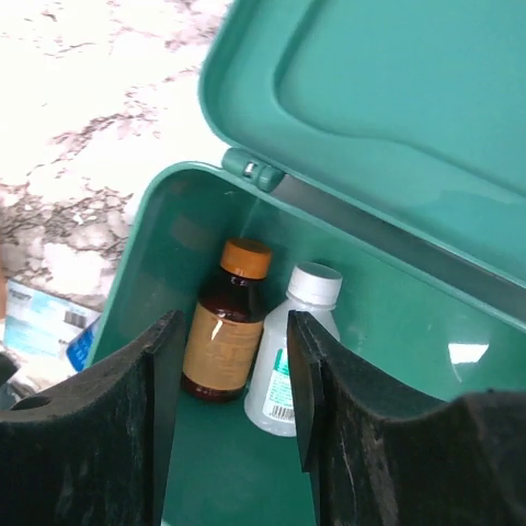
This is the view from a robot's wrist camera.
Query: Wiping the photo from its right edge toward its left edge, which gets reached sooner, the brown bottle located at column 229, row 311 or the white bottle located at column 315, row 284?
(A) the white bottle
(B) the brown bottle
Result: A
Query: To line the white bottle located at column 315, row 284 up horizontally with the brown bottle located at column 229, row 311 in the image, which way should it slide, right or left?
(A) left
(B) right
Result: A
